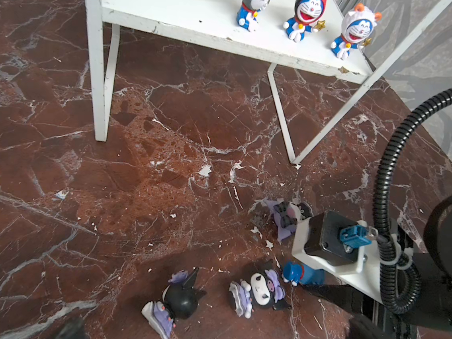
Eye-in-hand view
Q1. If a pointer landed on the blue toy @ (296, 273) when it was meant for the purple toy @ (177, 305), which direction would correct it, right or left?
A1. left

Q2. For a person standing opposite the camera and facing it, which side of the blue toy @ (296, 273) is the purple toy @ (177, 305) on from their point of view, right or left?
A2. right

